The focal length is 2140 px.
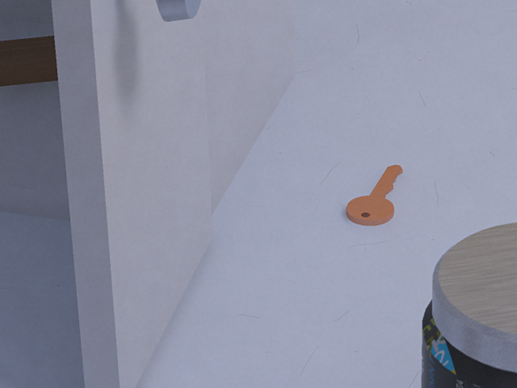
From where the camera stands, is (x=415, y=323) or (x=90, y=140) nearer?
(x=90, y=140)

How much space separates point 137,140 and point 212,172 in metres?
0.139

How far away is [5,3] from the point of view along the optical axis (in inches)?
42.23

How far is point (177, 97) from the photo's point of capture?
83.8cm

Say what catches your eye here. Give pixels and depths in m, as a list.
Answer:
- key [375, 202]: 0.935 m

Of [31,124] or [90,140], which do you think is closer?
[90,140]

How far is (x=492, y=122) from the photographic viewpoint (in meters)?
1.000

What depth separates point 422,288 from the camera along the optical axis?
882mm

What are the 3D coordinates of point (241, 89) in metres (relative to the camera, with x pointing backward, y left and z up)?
(-0.957, 0.007, 0.047)

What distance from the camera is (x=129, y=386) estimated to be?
816 mm

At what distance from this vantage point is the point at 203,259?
0.906 metres

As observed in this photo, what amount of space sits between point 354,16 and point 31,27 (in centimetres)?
16.5

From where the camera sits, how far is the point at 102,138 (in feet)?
2.461

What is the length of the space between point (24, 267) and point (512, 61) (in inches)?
11.22

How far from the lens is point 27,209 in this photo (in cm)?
93.9

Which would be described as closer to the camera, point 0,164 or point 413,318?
point 413,318

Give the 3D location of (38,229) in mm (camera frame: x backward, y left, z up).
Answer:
(-929, 96, -16)

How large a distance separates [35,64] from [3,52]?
0.017m
